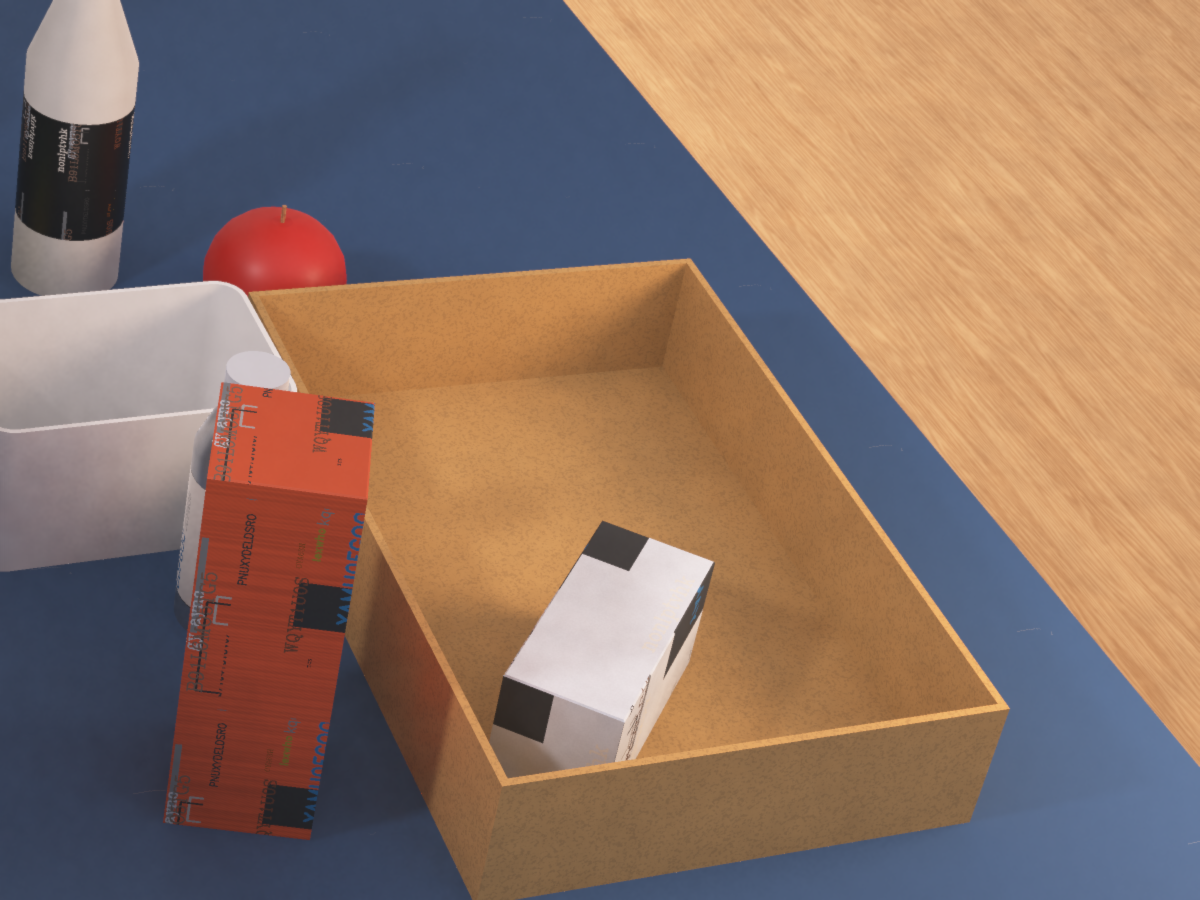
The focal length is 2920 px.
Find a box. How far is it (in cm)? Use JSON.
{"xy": [268, 609], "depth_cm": 125.1}
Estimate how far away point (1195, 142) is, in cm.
336.0
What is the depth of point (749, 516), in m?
1.586
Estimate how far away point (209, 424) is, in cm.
137.6
